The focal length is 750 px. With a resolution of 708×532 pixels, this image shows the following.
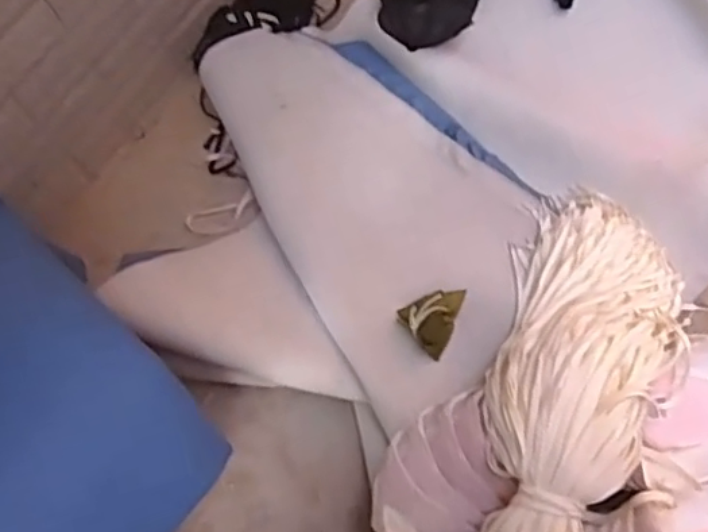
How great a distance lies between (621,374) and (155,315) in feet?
1.765

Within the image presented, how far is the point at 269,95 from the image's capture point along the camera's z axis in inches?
43.29

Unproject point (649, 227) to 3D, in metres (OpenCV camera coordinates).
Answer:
(0.409, -0.053, 0.997)

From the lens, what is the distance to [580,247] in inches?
35.72

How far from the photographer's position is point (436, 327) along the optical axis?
34.70 inches

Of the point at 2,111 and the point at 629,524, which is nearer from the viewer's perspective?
the point at 629,524

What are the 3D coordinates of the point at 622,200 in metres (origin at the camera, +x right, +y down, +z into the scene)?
(0.379, -0.092, 1.022)

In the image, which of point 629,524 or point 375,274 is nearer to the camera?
point 629,524

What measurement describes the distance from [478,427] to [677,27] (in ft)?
2.356

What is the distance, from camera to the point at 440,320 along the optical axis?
34.59 inches

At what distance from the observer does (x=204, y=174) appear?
119.7 cm

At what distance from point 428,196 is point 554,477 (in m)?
0.467

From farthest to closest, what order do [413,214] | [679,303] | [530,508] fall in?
[413,214] → [679,303] → [530,508]

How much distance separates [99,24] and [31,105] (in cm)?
15.5

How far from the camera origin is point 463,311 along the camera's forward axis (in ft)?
3.089

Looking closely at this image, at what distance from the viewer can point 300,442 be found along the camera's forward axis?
36.69 inches

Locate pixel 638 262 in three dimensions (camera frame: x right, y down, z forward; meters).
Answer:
(0.354, -0.004, 0.898)

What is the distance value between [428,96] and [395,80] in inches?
2.33

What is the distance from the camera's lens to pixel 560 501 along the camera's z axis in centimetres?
64.7

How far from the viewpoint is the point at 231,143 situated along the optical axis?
1207 mm

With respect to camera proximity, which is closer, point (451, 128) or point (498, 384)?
point (498, 384)

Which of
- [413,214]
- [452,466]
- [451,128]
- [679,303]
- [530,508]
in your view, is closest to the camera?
[530,508]

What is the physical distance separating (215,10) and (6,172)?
1.454 ft
